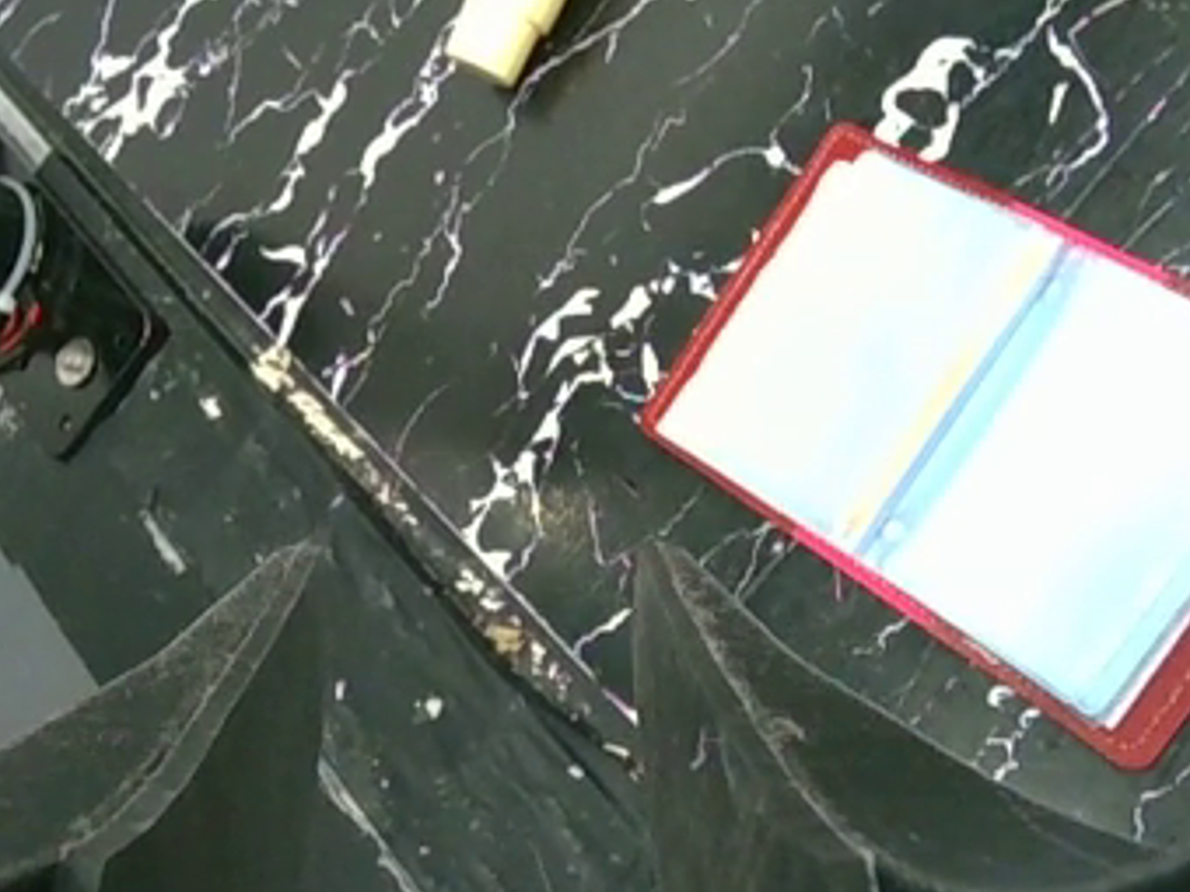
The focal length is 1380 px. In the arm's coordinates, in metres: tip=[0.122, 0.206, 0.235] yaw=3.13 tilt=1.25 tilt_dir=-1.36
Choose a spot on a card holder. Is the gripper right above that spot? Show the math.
Card holder: pixel (1037, 439)
Going straight down, the gripper lands at: (990, 729)
Gap right in the picture ≈ 0.020 m
Gap up in the picture ≈ 0.067 m
Picture right, in the arm's axes = (cos(yaw), sin(yaw)) = (cos(3.13), sin(3.13)) = (-1.000, 0.012)
Picture up, in the arm's axes = (-sin(yaw), cos(yaw)) = (-0.012, -1.000)
Move = gap right × picture right + gap up × picture up = 0.020 × (-1.000, 0.012) + 0.067 × (-0.012, -1.000) = (-0.021, -0.067) m
Goal = tip + move = (0.122, 0.206) + (-0.021, -0.067) = (0.101, 0.139) m
Length of the move = √((-0.021)² + (-0.067)²) = 0.070 m
Lined up (within 0.02 m)? 0.070 ≥ 0.02, so no
